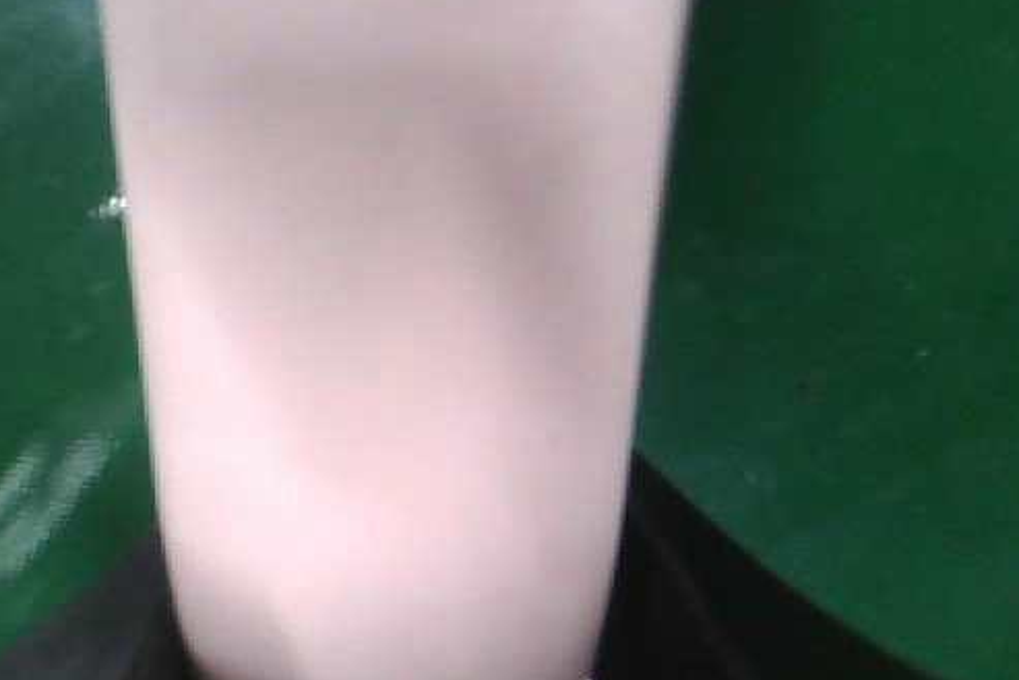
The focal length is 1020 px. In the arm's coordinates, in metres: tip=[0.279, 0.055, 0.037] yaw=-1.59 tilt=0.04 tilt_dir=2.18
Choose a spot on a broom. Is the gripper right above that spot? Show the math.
Broom: pixel (395, 224)
Going straight down, the gripper lands at: (414, 525)
Error right in the image ≈ -0.002 m
Error up in the image ≈ 0.048 m
Image right, in the arm's axes = (cos(yaw), sin(yaw)) = (cos(-1.59), sin(-1.59)) = (-0.019, -1.000)
Image up, in the arm's axes = (-sin(yaw), cos(yaw)) = (1.000, -0.019)
Move = error right × image right + error up × image up = -0.002 × (-0.019, -1.000) + 0.048 × (1.000, -0.019) = (0.048, 0.001) m
Goal = tip + move = (0.279, 0.055) + (0.048, 0.001) = (0.327, 0.056) m
Distance to move = √(0.048² + 0.001²) = 0.048 m
Lined up (within 0.02 m)? 0.048 ≥ 0.02, so no
